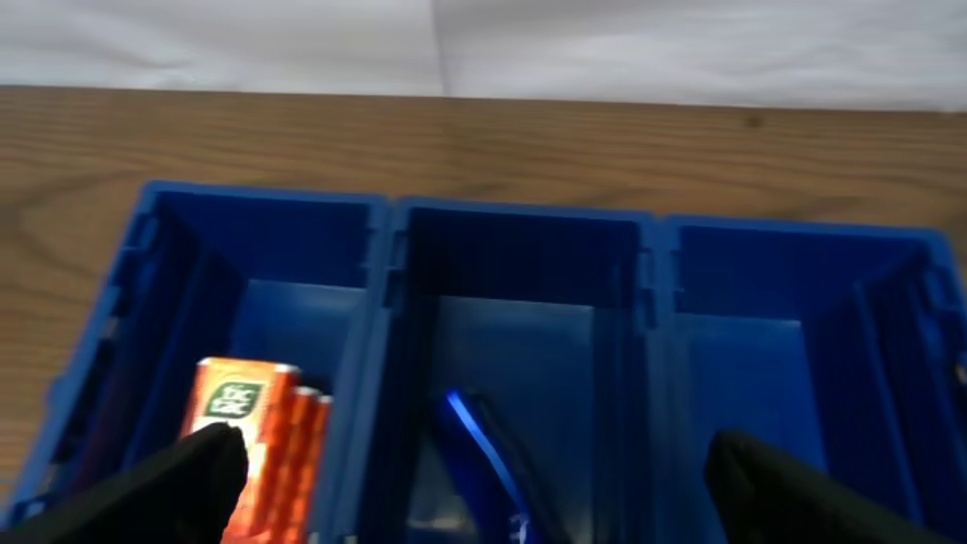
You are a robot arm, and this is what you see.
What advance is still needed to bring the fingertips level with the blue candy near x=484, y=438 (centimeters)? 6.5 centimeters
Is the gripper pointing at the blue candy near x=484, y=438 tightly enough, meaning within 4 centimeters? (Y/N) N
